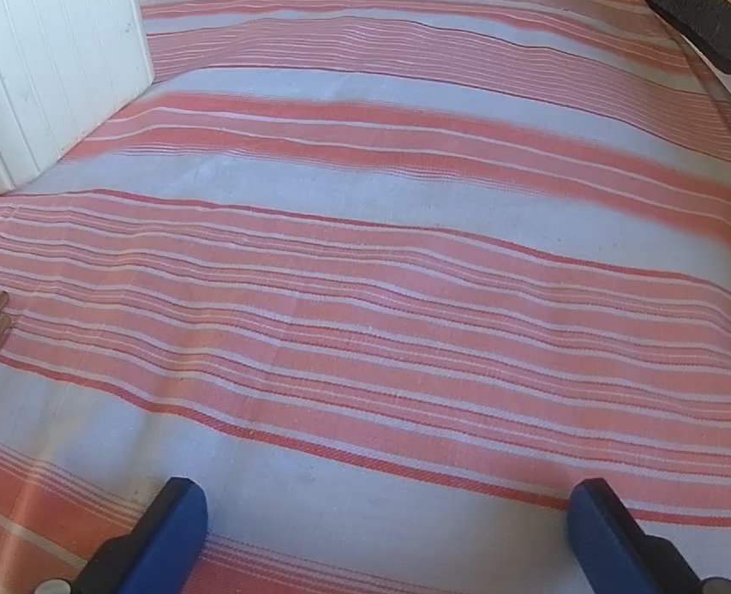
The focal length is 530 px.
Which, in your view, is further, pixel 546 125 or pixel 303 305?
pixel 546 125

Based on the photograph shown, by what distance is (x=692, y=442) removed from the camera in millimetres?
114

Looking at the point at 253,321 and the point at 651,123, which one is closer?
the point at 253,321

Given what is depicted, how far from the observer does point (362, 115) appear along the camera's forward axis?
220mm

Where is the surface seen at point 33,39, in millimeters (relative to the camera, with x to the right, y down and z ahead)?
(-148, -117, 180)

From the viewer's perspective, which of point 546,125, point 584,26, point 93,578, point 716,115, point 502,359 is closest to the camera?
point 93,578

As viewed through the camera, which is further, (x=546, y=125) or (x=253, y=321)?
(x=546, y=125)

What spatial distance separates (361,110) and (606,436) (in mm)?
169

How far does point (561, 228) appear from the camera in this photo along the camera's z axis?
6.66 inches

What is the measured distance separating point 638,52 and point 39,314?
371 millimetres

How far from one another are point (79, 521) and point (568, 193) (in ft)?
0.616

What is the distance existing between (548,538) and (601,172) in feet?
0.482

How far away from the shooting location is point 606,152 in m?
0.203

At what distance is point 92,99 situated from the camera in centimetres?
22.7

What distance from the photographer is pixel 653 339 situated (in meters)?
0.137

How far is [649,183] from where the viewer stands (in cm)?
18.8

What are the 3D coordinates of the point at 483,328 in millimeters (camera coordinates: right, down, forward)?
(32, 9, 142)

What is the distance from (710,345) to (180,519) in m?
0.150

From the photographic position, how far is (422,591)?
97 mm

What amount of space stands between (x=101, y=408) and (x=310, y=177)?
0.357 ft

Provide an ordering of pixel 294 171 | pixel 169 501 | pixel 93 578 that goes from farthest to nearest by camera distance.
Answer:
pixel 294 171, pixel 169 501, pixel 93 578

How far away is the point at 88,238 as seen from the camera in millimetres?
176

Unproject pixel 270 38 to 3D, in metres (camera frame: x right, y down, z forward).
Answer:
(-0.059, -0.158, 0.290)
